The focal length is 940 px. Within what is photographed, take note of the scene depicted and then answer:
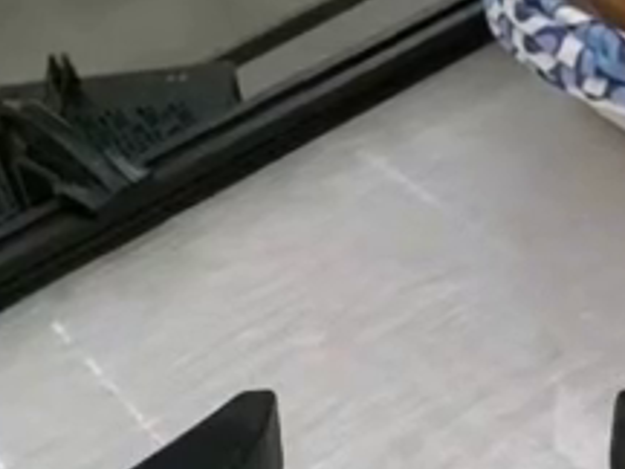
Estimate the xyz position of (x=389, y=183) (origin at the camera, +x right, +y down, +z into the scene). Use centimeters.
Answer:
(3.0, -1.9, 36.4)

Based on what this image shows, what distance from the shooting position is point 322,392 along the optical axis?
11.56 inches

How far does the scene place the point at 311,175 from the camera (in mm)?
375

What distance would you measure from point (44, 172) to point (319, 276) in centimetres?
11.0

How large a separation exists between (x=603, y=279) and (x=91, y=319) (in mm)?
176

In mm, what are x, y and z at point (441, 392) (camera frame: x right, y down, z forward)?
(40, 49, 287)

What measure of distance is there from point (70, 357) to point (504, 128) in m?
0.196

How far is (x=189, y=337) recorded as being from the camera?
0.319m

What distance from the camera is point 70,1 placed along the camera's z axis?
1.933 m

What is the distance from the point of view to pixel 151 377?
0.309 metres

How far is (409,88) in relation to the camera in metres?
0.397

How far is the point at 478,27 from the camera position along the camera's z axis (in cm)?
40.8

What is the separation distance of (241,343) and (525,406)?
0.314ft

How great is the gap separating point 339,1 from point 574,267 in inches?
59.18

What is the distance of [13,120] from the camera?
36.6 centimetres

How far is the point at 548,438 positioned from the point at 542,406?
0.011m

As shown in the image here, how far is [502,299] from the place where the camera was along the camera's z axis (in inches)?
12.22

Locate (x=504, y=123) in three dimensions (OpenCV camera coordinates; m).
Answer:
(0.081, -0.046, 0.391)
